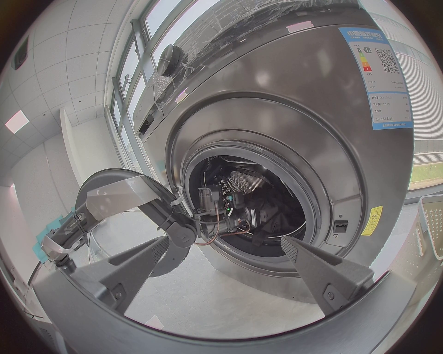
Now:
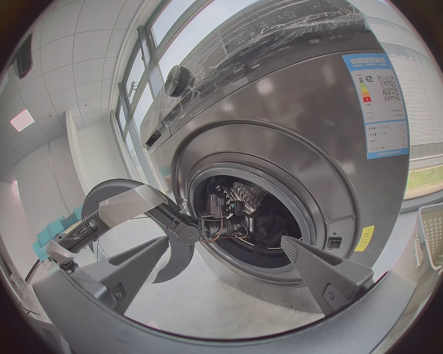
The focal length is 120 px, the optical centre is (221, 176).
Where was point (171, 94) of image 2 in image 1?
[163, 73]
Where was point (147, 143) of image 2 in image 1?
[140, 130]
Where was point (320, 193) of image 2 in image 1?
[325, 170]
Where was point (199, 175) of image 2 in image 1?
[194, 157]
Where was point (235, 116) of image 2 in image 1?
[232, 89]
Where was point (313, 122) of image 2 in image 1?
[314, 90]
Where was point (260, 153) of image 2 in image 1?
[259, 127]
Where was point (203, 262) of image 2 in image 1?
[201, 254]
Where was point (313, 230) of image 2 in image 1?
[318, 213]
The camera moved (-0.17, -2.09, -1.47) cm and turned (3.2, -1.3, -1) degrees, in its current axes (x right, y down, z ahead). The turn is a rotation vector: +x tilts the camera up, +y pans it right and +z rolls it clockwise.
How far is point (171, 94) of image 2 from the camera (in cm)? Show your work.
Same point in image 1: (163, 73)
Lens distortion: too large to triangulate
Estimated depth ~ 17.4 cm
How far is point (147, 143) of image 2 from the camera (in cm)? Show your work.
Same point in image 1: (140, 130)
Lens distortion: too large to triangulate
Estimated depth ~ 33.9 cm
